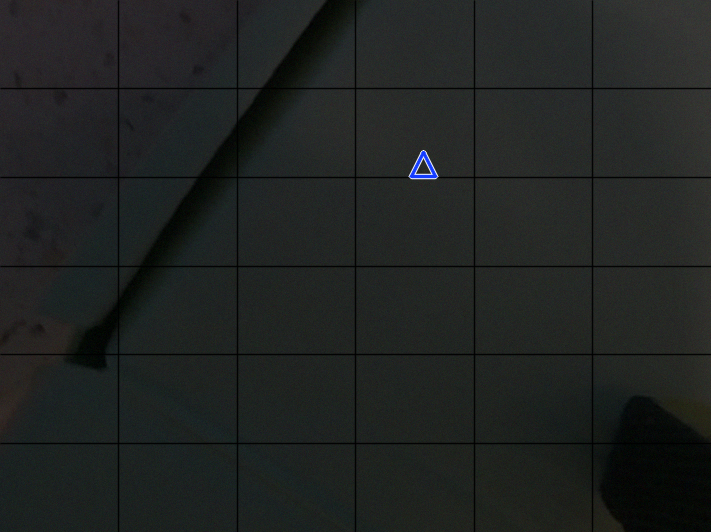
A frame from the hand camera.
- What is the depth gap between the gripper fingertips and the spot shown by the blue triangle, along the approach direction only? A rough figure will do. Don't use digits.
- fifteen millimetres
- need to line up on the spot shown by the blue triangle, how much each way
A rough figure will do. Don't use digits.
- seventeen millimetres right, thirty-three millimetres up
